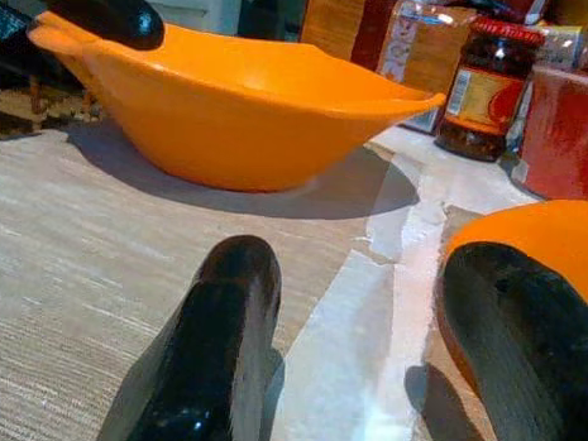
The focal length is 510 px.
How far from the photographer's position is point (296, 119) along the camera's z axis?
0.187 metres

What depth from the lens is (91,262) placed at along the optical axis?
16.1 cm

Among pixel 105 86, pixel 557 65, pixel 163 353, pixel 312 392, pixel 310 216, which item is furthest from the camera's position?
pixel 557 65

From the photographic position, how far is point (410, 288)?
189 millimetres

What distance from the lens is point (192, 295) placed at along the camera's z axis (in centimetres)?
7.9

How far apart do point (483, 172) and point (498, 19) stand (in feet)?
0.475

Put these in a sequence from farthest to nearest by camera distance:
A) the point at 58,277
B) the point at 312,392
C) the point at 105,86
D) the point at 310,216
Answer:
the point at 310,216
the point at 105,86
the point at 58,277
the point at 312,392

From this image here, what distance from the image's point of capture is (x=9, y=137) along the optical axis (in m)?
0.246

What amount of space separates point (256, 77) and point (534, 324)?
296mm

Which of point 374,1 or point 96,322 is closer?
point 96,322

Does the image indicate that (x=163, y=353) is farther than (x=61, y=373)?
No

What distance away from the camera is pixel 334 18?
0.487m

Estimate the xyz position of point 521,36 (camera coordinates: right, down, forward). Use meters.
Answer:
(0.175, -0.142, 0.386)

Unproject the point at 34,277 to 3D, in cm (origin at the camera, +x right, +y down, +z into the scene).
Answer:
(-7.2, 1.6, 14.8)

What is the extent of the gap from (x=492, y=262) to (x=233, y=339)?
0.047 meters

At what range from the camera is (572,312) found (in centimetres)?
6.9

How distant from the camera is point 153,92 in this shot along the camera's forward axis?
0.184 meters

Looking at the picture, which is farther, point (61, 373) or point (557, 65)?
point (557, 65)

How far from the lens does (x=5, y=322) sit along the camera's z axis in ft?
0.422

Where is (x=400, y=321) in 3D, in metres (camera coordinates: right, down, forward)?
(0.035, 0.033, 0.165)

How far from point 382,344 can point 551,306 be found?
8.5 centimetres

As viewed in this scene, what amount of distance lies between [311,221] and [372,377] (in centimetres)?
10.2

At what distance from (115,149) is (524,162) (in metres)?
0.275
